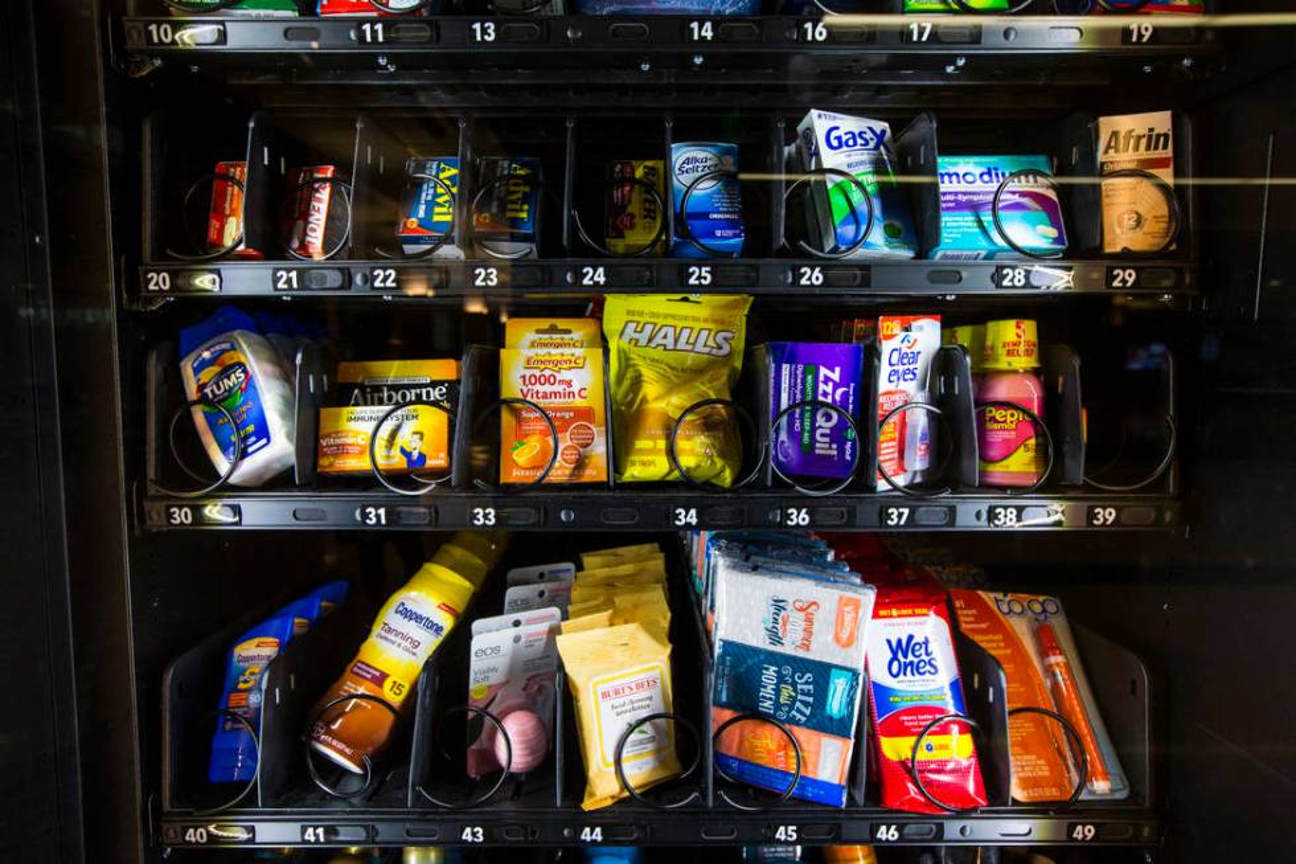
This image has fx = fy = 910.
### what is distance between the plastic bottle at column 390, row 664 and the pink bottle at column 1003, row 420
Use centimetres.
Approximately 48.8 centimetres.

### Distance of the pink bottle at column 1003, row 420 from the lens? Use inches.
Around 25.7 inches.

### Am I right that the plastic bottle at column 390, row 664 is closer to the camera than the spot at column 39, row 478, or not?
no

